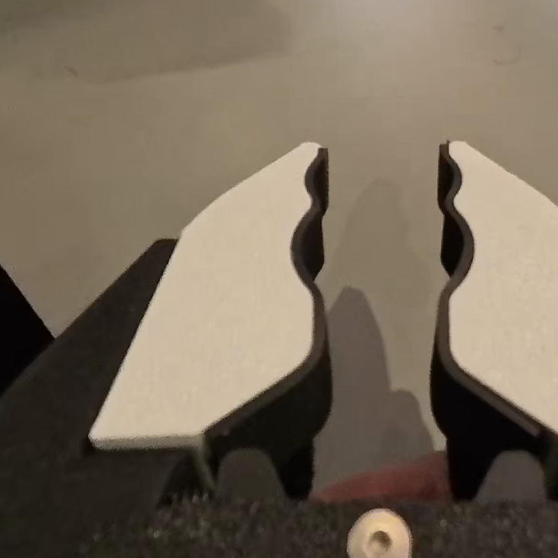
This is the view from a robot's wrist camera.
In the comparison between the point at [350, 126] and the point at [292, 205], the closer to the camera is the point at [292, 205].
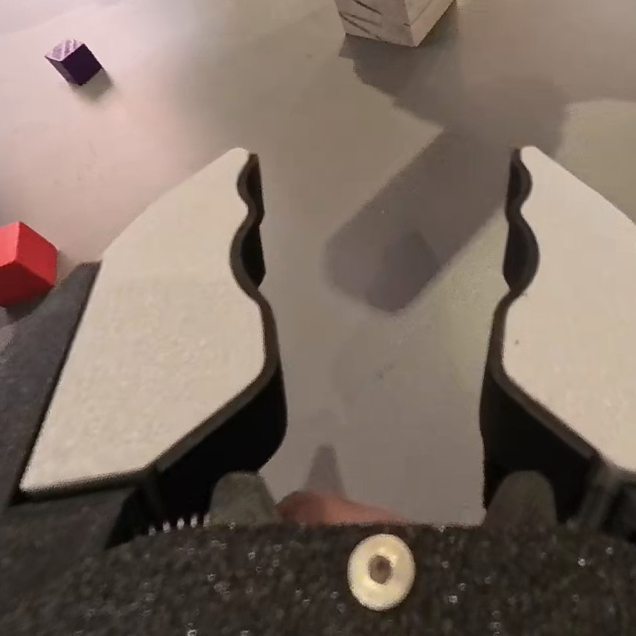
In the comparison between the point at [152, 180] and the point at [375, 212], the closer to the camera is the point at [375, 212].
